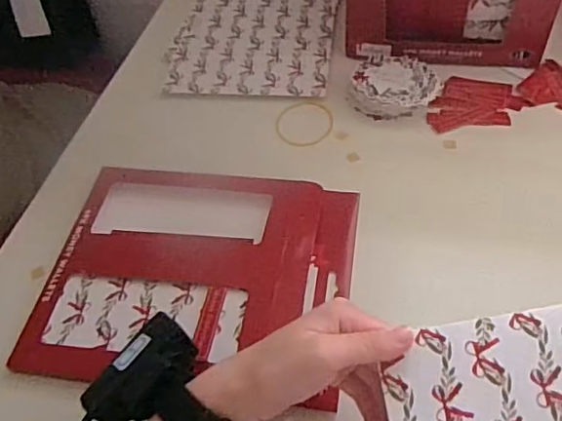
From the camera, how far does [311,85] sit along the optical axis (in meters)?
0.583

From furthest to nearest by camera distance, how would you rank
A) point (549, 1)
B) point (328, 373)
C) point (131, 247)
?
point (549, 1) > point (131, 247) > point (328, 373)

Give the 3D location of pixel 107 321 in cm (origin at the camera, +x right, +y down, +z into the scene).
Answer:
(-12.8, 8.2, 41.9)

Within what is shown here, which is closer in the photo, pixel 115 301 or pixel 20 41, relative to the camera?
pixel 115 301

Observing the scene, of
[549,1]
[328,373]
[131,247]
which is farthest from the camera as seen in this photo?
[549,1]

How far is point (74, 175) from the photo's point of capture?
0.528 meters

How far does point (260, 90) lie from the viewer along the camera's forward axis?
58.5 centimetres

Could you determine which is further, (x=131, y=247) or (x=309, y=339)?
(x=131, y=247)

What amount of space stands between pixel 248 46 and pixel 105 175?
236mm

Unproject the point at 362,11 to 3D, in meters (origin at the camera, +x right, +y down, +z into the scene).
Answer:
(0.083, -0.203, 0.576)

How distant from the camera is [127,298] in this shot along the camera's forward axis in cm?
42.8

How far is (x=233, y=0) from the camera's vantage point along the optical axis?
0.701 m

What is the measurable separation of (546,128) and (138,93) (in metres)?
0.407

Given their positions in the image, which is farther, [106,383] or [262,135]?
[262,135]

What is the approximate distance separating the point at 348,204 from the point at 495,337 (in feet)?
0.638

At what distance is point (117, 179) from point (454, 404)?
1.102 ft

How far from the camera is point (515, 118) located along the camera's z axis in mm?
539

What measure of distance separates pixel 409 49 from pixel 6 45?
0.646 meters

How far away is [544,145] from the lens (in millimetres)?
521

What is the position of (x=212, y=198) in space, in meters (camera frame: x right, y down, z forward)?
(-0.060, -0.011, 0.492)

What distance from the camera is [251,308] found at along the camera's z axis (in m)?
0.409

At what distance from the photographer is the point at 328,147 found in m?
0.533

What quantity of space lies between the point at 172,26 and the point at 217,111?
16.9 centimetres
